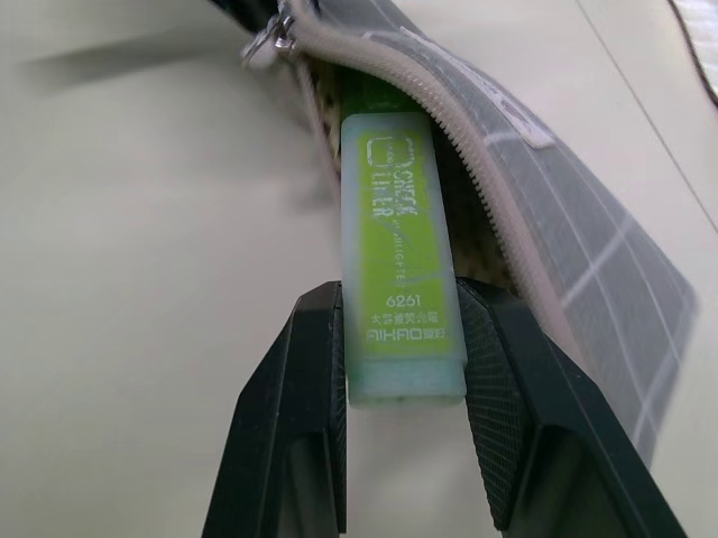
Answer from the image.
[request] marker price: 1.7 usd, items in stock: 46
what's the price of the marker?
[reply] 1.7 usd
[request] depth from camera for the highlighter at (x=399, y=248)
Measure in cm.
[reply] 9.4
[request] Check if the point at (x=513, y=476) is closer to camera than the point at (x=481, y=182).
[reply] yes
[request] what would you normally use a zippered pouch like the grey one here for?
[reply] storing and carrying small items
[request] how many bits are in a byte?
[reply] eight
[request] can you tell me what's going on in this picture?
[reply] a black two-jaw gripper is around a green highlighter that's sticking out of a grey zippered pouch with white lines, on a pale surface.
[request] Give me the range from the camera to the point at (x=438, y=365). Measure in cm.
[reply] 8.1
